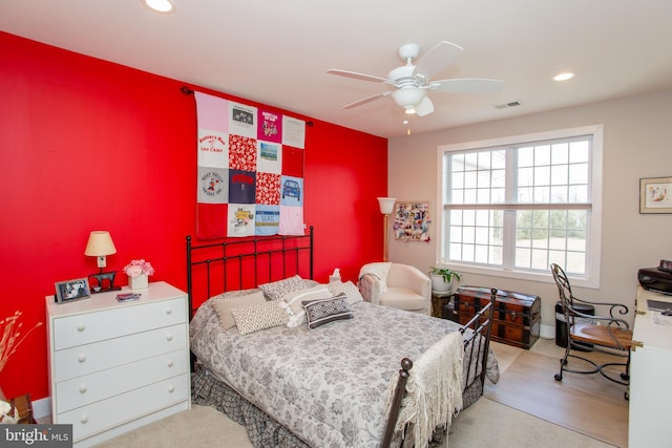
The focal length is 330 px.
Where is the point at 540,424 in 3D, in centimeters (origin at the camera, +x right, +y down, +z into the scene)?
(149, 147, 240)

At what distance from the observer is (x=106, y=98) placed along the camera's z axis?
2.56 meters

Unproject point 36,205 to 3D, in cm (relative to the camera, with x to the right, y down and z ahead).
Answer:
(-209, -13, 230)

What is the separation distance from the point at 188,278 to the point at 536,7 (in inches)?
126

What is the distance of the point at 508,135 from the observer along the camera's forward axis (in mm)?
4137

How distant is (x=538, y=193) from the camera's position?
4.08 m

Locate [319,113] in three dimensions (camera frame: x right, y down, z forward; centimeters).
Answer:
(-19, -131, 391)

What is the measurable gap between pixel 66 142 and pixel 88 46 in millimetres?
697

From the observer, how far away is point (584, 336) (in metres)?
2.80

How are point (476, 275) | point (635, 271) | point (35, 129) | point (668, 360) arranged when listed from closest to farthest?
point (668, 360)
point (35, 129)
point (635, 271)
point (476, 275)

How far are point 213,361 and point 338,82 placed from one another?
256 cm

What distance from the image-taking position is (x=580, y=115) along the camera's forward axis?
365 centimetres

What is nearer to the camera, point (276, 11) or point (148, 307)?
point (276, 11)

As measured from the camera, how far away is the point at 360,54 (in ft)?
7.86

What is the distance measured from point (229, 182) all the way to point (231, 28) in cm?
145

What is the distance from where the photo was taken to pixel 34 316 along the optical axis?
7.62 feet

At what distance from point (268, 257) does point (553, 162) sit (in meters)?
3.57

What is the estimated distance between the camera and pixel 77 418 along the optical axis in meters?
2.06

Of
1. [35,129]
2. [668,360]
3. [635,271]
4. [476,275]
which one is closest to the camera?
[668,360]

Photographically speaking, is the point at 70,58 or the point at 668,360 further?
the point at 70,58

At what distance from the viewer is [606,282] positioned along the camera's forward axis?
3564mm

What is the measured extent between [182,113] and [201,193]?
73 centimetres

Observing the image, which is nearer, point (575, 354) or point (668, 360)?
point (668, 360)
